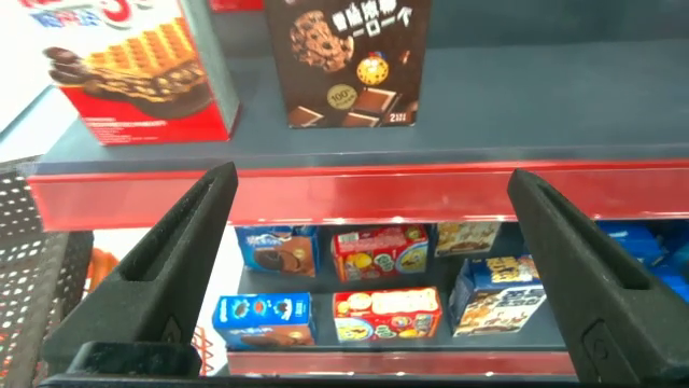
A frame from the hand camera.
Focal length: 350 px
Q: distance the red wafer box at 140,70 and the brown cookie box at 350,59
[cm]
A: 12
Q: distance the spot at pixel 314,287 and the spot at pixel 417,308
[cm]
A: 19
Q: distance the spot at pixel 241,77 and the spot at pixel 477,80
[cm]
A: 19
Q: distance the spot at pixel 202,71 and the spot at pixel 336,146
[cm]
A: 9
